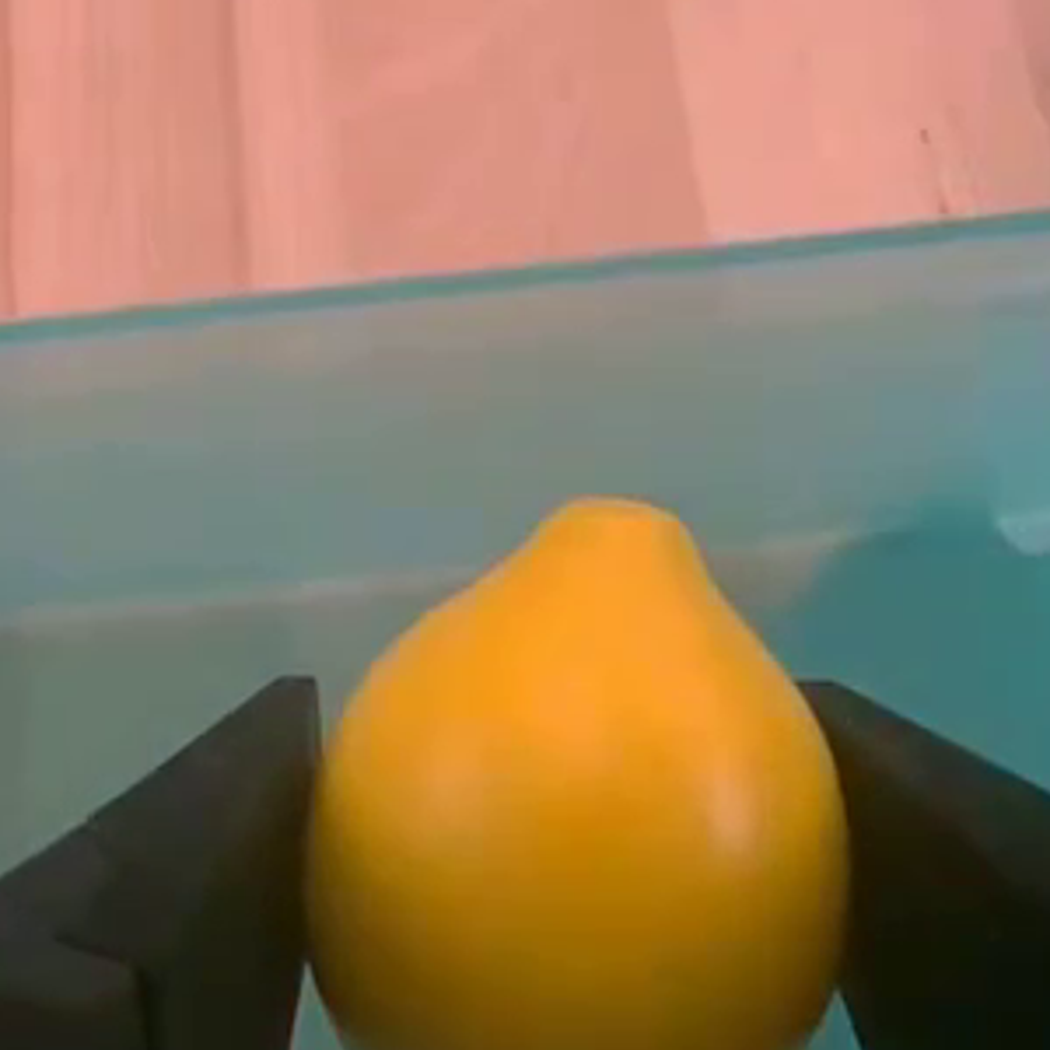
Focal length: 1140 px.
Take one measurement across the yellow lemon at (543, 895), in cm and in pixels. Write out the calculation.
Real size ≈ 4.5 cm
Opposite edges: (341, 1040), (808, 707)
Size in pixels = √((808 - 341)² + (1040 - 707)²) = 574 px
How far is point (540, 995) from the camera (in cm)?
7.8
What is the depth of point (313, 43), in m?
0.162
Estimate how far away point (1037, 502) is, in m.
0.137
